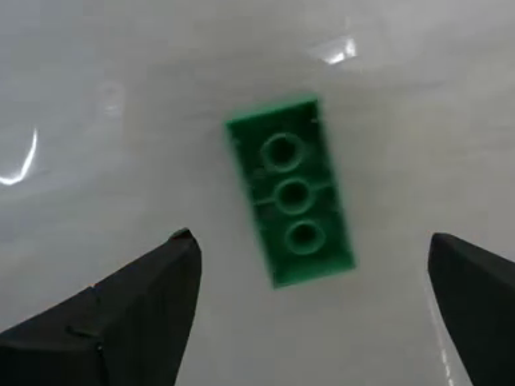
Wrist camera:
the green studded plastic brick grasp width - 3.0 cm
